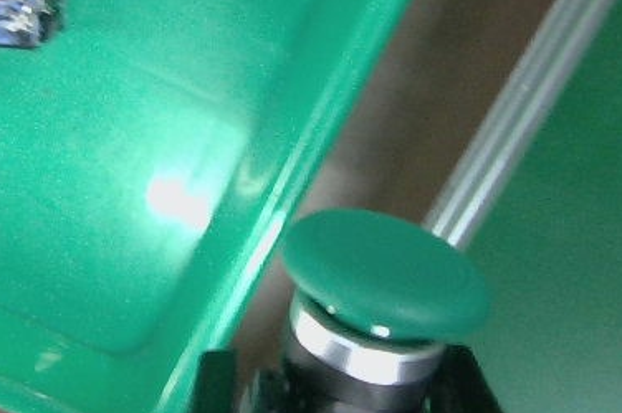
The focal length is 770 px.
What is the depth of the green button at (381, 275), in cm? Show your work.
Actual size ≈ 3.8 cm
Opposite edges: (280, 245), (486, 307)
Apparent size = √((486 - 280)² + (307 - 245)²) = 215 px
Depth = focal length · actual size / apparent size = 770 · 3.8 / 215 = 13.6 cm
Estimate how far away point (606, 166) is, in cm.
22.4
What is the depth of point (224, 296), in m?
0.251
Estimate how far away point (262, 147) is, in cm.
25.7
